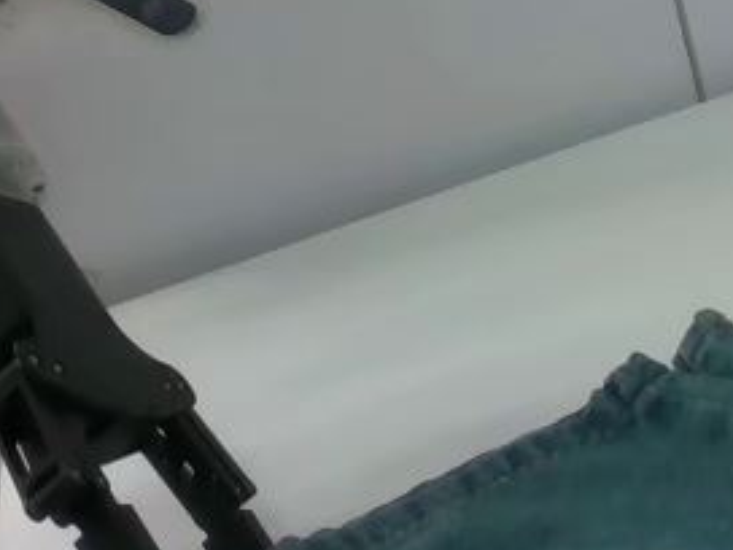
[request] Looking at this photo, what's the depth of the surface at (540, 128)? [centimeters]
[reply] About 90.9 centimeters
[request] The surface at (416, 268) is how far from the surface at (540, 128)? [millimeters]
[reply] About 151 millimeters
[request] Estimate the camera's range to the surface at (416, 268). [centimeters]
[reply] About 80.3 centimeters
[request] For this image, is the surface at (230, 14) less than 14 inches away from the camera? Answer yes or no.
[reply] No
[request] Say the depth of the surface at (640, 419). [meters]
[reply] About 0.551 meters
